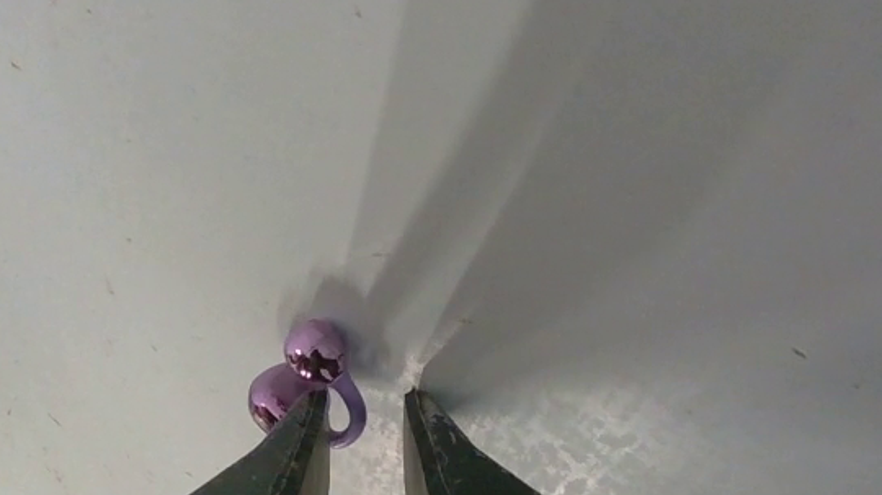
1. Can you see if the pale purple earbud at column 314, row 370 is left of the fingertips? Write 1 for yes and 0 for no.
1
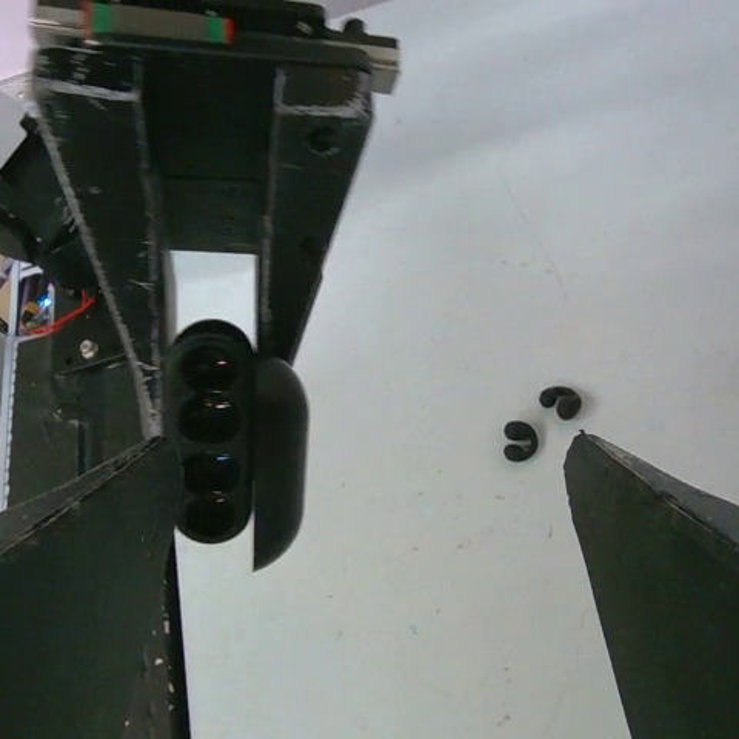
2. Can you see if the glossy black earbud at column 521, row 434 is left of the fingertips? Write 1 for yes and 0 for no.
0
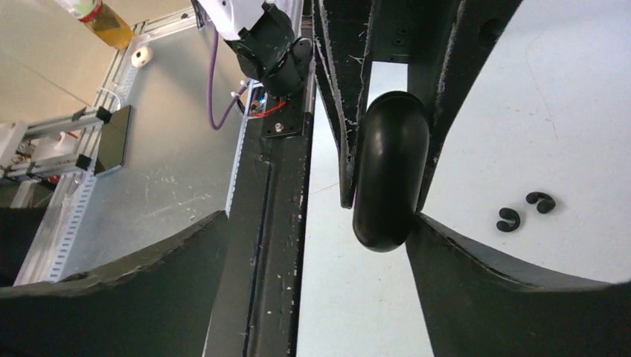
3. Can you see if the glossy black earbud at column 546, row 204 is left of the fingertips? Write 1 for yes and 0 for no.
0
